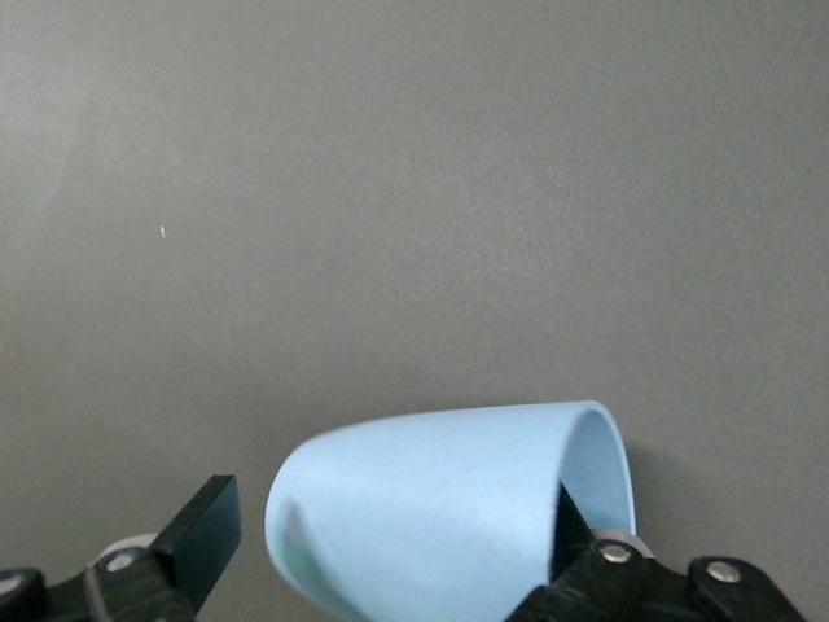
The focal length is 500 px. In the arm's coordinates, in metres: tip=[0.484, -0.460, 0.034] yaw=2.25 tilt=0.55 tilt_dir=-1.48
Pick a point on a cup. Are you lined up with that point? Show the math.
Cup: pixel (441, 499)
Going straight down, the gripper lands at: (387, 506)
Gap right in the picture: about 0.035 m
Gap up in the picture: about 0.009 m
Picture right, in the arm's axes = (cos(yaw), sin(yaw)) = (cos(2.25), sin(2.25)) = (-0.628, 0.778)
Picture up, in the arm's axes = (-sin(yaw), cos(yaw)) = (-0.778, -0.628)
Move = gap right * picture right + gap up * picture up = 0.035 * (-0.628, 0.778) + 0.009 * (-0.778, -0.628) = (-0.029, 0.022) m
Goal = tip + move = (0.484, -0.460) + (-0.029, 0.022) = (0.455, -0.438) m
Length of the move = sqrt((-0.029)^2 + 0.022^2) = 0.036 m
Lined up (within 0.02 m)? 0.036 >= 0.02, so no
